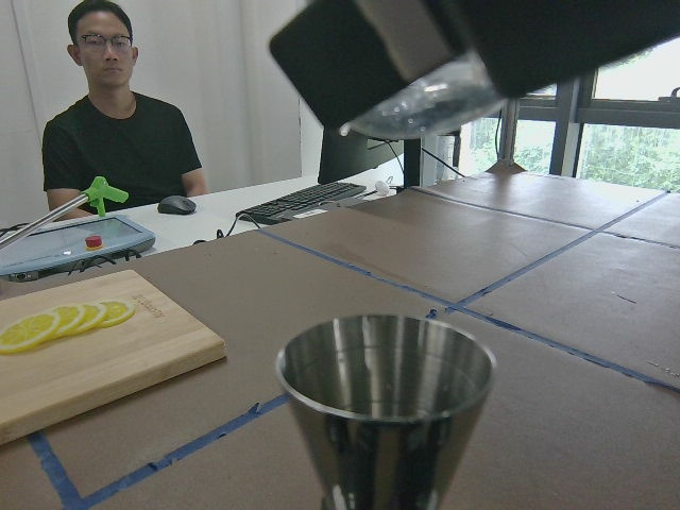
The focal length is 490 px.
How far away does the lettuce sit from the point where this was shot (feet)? No lettuce visible.
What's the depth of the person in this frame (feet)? About 5.2 feet.
